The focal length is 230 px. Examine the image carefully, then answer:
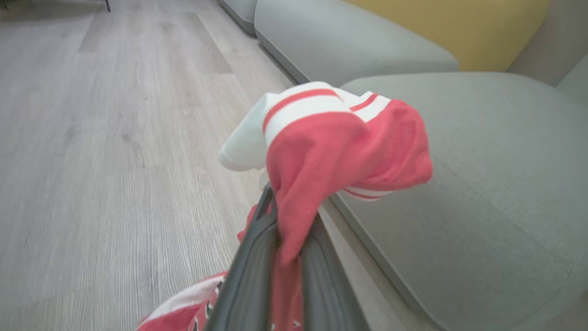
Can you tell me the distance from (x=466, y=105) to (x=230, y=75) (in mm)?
1059

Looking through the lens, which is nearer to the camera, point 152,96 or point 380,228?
point 380,228

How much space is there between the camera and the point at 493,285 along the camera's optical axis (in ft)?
1.030

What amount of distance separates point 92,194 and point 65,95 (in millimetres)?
571

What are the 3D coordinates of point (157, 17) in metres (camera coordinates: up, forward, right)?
(1.087, 1.688, -1.042)

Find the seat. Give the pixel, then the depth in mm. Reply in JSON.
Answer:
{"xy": [482, 184], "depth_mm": 347}

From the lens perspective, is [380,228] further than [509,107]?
No

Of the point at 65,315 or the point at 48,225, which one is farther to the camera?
the point at 48,225

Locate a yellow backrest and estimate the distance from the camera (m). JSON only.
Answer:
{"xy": [450, 28], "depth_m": 1.008}

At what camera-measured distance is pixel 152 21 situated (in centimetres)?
159.8

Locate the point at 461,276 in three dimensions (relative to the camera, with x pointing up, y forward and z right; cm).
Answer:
(-18.9, 34.3, 27.0)

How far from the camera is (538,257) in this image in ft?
0.940

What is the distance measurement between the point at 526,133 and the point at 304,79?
84.5 cm

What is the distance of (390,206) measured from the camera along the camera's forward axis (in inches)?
17.17

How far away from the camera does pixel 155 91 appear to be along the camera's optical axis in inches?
38.26

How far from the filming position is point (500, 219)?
31.7 cm

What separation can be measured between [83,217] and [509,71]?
1.761 m

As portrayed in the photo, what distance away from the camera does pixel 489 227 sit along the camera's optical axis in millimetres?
320

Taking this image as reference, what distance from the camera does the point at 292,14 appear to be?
1136 mm

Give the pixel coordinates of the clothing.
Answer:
[322, 147]
